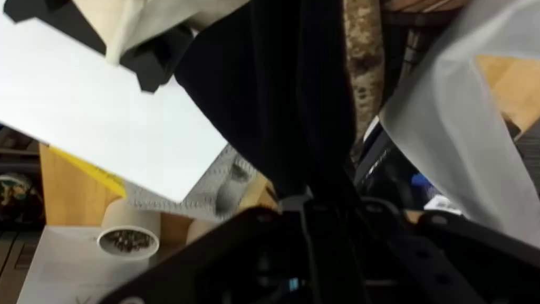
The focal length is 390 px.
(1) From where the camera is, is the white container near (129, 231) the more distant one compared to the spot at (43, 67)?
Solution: yep
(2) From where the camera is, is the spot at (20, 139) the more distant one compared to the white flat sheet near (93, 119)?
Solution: yep
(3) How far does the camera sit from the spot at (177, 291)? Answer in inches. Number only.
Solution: 3.4
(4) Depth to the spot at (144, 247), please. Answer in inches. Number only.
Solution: 20.9
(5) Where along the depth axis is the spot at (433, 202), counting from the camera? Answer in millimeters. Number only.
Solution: 496
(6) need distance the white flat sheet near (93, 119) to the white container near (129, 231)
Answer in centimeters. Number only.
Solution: 19.6
